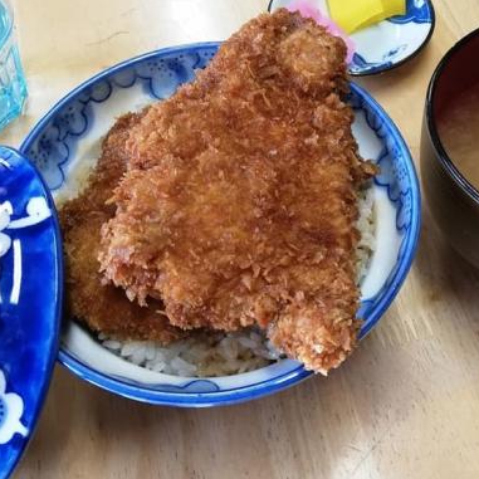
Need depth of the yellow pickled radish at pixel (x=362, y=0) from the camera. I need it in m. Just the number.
0.450
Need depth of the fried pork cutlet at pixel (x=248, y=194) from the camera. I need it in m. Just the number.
0.331
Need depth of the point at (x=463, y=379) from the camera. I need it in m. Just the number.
0.344
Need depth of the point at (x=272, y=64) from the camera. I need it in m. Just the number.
0.368
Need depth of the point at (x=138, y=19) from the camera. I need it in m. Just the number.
0.467
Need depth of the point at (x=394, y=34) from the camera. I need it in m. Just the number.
0.447
